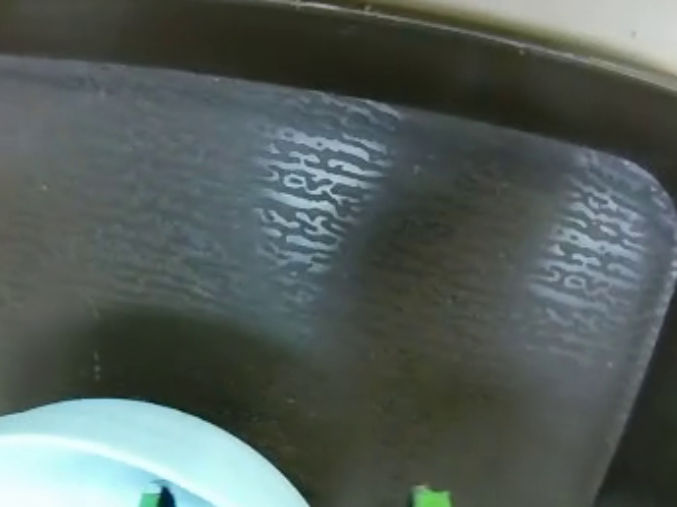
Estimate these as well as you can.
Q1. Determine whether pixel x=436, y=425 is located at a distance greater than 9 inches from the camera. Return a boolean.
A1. False

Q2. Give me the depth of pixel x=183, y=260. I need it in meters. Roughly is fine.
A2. It's about 0.16 meters away.

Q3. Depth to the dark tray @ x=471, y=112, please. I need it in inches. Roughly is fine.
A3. About 6 inches from the camera.

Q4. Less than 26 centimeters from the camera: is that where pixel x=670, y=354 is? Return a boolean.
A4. True

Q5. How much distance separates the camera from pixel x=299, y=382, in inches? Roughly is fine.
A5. 7 inches from the camera.

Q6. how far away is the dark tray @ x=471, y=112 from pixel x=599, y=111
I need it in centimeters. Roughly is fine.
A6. Around 3 centimeters.

